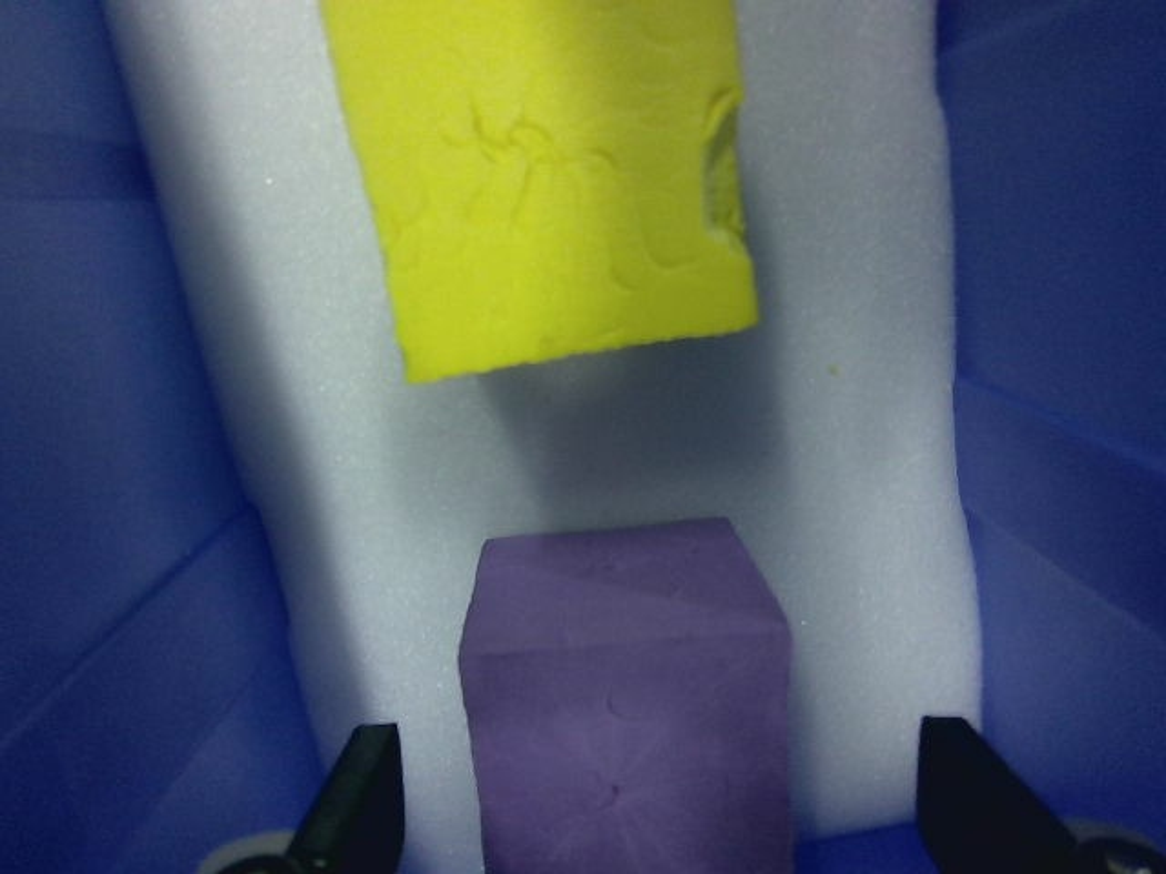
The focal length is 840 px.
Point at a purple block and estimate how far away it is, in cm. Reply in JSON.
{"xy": [629, 701], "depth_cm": 15.2}
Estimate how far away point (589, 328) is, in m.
0.134
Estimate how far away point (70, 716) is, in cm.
13.4
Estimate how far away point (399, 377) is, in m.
0.198
